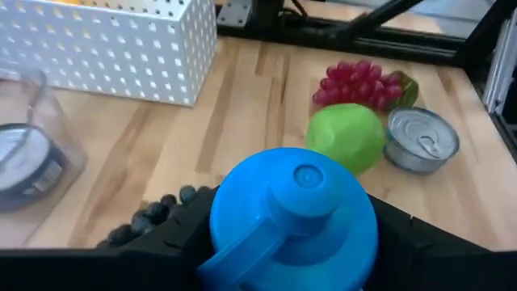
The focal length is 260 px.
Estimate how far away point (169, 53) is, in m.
0.291
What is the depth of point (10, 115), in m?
0.327
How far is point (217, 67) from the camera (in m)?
0.414
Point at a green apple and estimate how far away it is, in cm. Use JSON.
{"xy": [345, 132], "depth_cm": 25.7}
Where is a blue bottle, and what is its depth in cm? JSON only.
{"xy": [293, 222], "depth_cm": 5.4}
